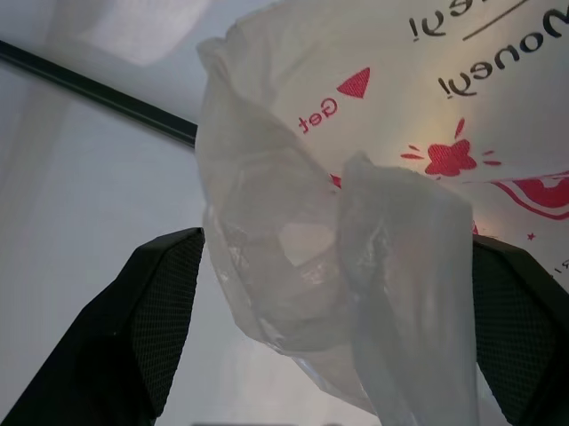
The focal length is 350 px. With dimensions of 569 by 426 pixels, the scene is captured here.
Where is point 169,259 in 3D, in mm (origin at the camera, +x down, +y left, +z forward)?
(10, 26, 79)

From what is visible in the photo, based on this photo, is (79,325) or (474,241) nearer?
(79,325)

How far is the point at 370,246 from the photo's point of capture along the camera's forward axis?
94 millimetres

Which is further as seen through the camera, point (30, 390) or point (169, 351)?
point (169, 351)

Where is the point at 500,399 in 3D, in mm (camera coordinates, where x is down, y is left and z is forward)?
(40, -47, 76)

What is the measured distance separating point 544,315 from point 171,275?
0.076 metres

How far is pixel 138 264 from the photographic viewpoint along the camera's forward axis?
74mm

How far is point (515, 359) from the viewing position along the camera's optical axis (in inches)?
2.78

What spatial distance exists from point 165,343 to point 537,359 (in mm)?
75

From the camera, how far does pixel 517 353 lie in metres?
0.070

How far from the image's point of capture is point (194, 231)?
0.100 m

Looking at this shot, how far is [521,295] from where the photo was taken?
0.229 ft

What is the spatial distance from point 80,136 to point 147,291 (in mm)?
872

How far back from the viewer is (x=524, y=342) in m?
0.068

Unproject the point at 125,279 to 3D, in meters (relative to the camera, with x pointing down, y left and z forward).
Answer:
(0.013, 0.032, 0.070)

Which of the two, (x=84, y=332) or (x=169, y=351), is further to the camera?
(x=169, y=351)

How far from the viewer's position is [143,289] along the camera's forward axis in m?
0.067

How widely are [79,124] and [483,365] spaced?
35.94 inches

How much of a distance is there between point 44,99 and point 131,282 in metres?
0.953

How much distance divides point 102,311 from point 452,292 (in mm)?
76

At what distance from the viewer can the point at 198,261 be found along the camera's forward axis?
0.342 feet
